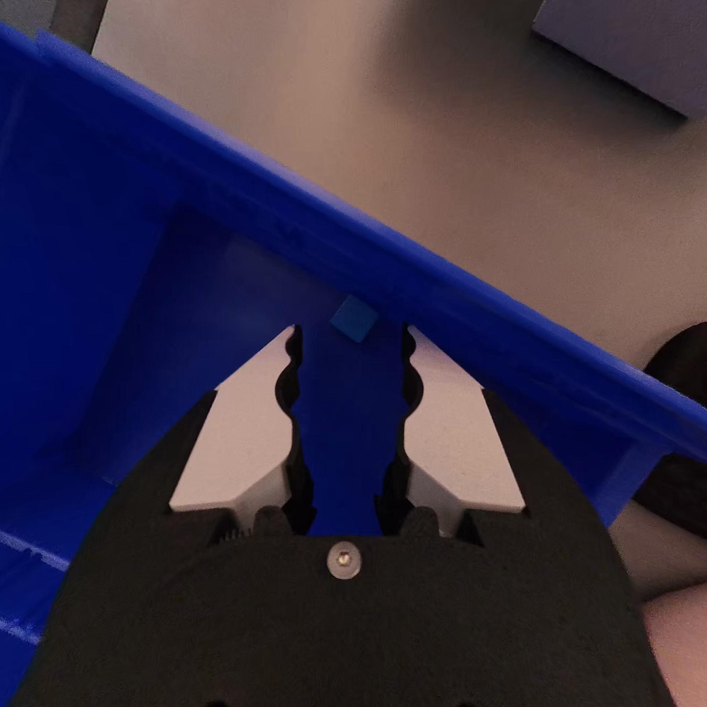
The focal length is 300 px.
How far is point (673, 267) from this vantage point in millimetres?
174

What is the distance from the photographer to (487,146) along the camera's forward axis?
0.548ft

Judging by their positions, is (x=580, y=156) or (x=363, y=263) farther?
(x=580, y=156)

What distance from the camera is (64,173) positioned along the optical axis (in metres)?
0.118

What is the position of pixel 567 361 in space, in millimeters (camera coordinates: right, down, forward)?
(65, 2, 90)

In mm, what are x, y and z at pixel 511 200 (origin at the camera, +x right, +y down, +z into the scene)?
(91, -88, 171)

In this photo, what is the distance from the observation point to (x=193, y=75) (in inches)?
6.45

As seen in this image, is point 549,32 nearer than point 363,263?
No

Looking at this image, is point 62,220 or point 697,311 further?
point 697,311

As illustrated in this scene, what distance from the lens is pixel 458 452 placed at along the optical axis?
7.3 cm

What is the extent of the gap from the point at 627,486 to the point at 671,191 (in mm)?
166

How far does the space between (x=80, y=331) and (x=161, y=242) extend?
0.065 metres

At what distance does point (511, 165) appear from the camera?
16.8cm

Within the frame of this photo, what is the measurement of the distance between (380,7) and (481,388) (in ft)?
0.681

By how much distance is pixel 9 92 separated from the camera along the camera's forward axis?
0.309 ft

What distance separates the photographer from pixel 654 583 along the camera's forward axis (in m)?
0.202

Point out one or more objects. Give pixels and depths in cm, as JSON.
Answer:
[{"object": "small blue cube", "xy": [354, 319], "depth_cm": 15.9}, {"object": "blue bin", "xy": [115, 267], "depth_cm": 15.9}]

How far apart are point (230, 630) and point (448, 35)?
251 mm
